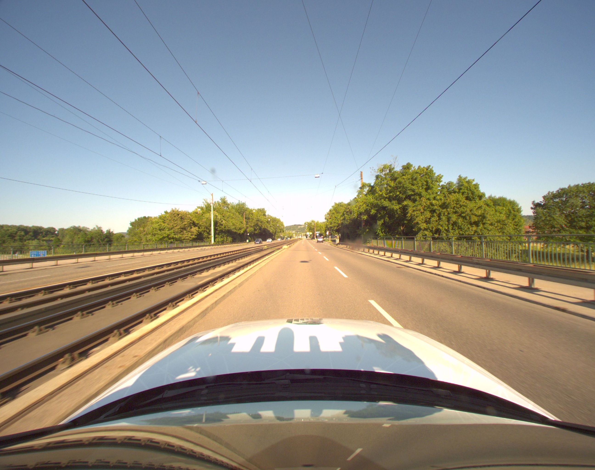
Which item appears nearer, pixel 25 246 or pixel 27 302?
pixel 27 302

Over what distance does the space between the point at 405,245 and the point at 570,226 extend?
46.6m

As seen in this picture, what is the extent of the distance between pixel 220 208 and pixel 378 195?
6248 centimetres

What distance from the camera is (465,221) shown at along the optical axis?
795 inches

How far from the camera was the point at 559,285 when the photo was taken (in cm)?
599

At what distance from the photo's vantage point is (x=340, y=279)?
7675 mm

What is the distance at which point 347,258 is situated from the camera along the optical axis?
15594 mm

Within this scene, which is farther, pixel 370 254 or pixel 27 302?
pixel 370 254

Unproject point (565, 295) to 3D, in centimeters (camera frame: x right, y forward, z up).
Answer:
(603, 509, -140)

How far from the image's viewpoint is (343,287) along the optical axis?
6.58 meters

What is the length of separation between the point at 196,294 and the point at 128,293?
1620mm

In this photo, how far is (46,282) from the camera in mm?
8690

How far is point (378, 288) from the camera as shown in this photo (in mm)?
6449

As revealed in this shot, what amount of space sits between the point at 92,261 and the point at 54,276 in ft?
28.7

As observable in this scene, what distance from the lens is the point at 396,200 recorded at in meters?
26.3

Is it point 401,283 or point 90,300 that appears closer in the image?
point 90,300

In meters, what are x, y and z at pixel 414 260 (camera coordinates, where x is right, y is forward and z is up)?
(6.49, 12.81, -1.51)

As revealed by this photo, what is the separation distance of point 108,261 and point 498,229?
107 feet

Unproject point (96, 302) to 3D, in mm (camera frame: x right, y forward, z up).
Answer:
(-5013, 5430, -1663)

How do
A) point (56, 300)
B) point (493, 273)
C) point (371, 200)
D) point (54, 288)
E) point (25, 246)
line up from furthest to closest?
point (371, 200) > point (25, 246) > point (493, 273) > point (54, 288) > point (56, 300)

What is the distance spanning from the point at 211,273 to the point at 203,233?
4435 cm

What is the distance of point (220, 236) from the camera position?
5539 cm

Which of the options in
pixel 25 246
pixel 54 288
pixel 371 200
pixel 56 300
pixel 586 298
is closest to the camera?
pixel 586 298
